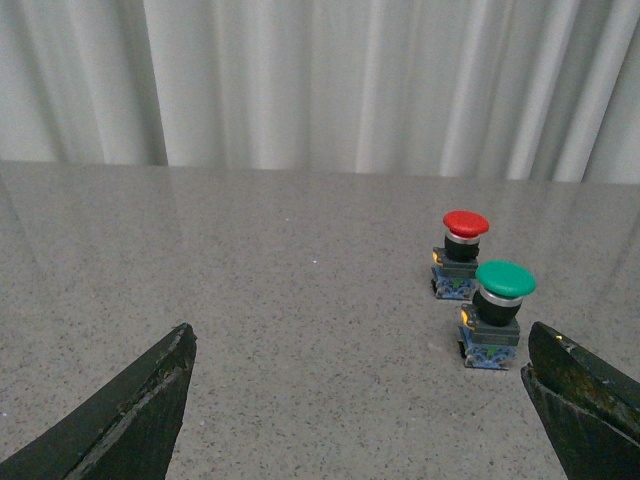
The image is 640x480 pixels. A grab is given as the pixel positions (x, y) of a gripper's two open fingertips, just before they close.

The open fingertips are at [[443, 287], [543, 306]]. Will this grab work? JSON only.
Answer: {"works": true}

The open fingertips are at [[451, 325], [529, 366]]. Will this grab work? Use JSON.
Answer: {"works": false, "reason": "misses"}

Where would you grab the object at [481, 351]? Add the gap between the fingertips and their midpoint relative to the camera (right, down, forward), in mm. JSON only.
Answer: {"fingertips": [[456, 305], [535, 310]], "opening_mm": 56, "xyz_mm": [126, 45, 284]}

